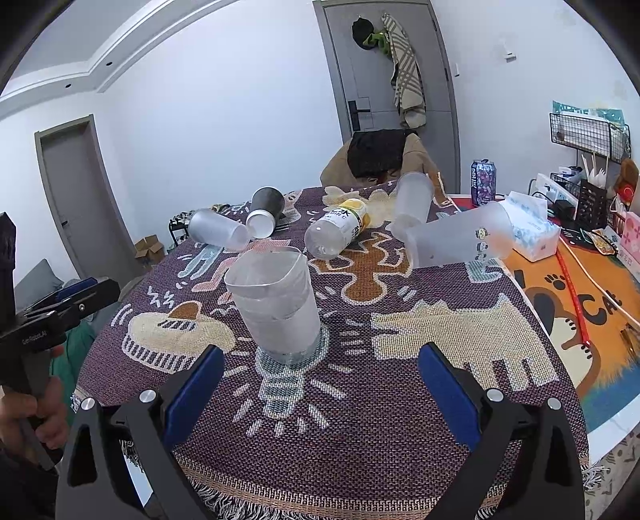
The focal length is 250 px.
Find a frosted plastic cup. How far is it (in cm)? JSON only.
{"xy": [481, 233], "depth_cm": 27.0}
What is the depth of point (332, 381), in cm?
21.1
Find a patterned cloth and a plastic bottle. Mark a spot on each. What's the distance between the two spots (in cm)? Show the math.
Patterned cloth: pixel (343, 434), depth ~ 16.5 cm
Plastic bottle: pixel (336, 230), depth ~ 36.4 cm
Gap in the image plane ~ 19.3 cm
Depth gap = 36.4 - 16.5 = 19.9 cm
Distance = sqrt(gap in the image plane**2 + depth gap**2) = sqrt(19.3**2 + 19.9**2) = 27.7 cm
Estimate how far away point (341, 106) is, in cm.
146.1
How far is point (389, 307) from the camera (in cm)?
27.6
